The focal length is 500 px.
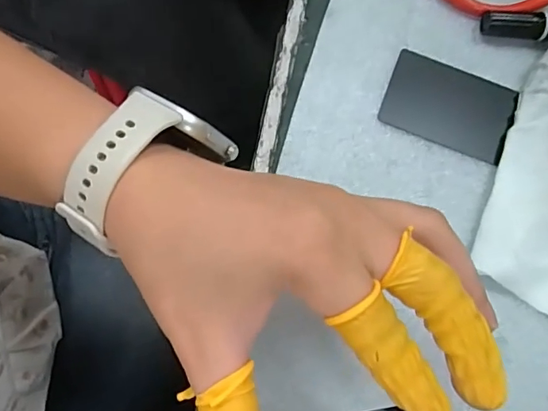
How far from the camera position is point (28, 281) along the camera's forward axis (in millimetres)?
329

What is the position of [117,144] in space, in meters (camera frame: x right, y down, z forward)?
(-0.055, -0.021, 0.176)

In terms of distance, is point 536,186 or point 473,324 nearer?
point 473,324

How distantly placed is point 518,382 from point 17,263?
31.1 centimetres

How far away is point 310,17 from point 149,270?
21.3 cm

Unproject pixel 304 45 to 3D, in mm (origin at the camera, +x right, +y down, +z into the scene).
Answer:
(19, -99, 308)

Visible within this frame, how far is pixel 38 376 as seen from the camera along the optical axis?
32.8cm

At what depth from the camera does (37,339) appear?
32.6cm

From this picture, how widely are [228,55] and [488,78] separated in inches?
12.73

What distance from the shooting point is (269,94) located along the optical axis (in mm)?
299

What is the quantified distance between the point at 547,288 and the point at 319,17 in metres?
0.205

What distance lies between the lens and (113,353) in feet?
1.266

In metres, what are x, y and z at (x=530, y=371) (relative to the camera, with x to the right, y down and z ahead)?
(0.135, 0.087, 0.263)

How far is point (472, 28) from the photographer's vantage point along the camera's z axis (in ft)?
1.037

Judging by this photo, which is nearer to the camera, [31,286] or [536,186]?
[536,186]

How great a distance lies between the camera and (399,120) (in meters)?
0.295

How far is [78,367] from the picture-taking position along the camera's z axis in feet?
1.242

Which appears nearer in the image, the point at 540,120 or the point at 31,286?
the point at 540,120

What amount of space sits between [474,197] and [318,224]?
170 millimetres

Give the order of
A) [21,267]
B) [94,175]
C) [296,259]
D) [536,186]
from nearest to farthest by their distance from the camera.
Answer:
[296,259]
[94,175]
[536,186]
[21,267]

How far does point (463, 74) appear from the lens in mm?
307

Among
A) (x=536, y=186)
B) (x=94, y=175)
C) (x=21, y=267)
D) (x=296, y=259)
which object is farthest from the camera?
(x=21, y=267)
